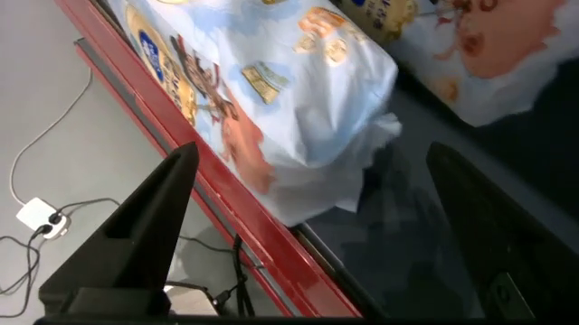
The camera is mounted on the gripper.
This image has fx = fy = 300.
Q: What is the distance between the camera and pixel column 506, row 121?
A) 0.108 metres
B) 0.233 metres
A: B
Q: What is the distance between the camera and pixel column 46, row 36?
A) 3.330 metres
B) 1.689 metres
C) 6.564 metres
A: B
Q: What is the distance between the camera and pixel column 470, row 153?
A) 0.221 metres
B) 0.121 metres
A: A
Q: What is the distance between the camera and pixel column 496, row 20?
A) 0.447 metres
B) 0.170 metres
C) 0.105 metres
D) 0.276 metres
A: B
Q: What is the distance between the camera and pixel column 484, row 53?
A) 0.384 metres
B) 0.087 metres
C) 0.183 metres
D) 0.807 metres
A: C
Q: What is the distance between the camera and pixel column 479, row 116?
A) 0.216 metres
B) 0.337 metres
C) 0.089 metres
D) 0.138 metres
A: A
